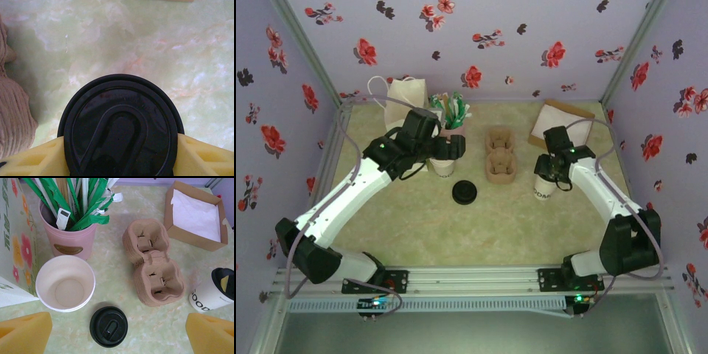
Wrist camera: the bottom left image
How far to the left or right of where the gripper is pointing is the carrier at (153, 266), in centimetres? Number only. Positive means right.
+8.0
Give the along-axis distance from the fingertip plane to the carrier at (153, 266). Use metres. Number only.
0.227
